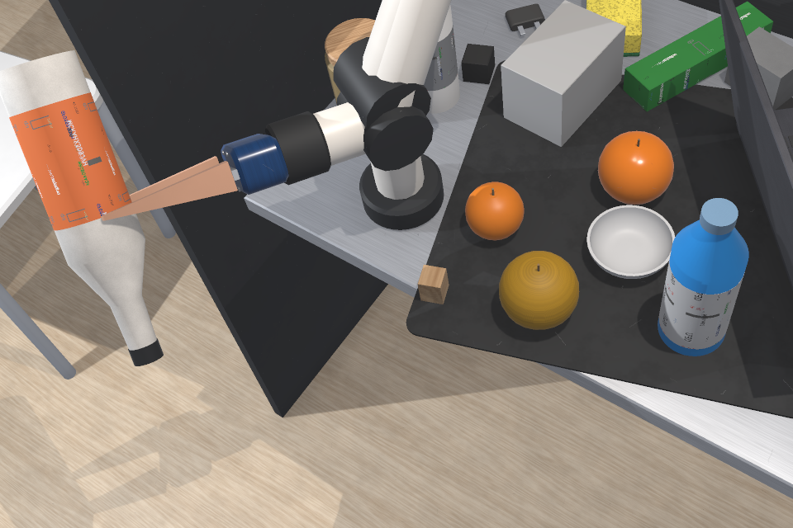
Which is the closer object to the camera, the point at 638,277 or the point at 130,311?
the point at 130,311

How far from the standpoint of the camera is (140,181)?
2.015 metres

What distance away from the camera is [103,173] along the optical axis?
2.945 feet

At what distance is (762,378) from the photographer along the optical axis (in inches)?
37.50

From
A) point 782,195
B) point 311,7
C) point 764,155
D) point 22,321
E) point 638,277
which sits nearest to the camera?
point 782,195

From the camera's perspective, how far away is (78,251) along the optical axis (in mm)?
901

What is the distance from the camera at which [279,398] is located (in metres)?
1.854

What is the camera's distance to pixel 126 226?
91.3 cm

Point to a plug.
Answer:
[524, 18]

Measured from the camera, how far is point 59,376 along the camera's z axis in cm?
201.9

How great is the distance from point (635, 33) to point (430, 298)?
0.427 m

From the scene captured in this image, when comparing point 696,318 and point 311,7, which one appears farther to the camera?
point 311,7

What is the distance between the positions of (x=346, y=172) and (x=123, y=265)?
33.9cm

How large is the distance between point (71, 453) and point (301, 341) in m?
0.521

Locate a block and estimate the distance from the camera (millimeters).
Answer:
(477,63), 1190 millimeters

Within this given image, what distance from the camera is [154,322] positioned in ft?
6.765

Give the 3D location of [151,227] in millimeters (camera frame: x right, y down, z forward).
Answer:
(-554, -83, 2206)

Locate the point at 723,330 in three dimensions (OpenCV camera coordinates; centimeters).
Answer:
(31.7, 6.4, 94.7)

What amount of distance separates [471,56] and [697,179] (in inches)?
12.24
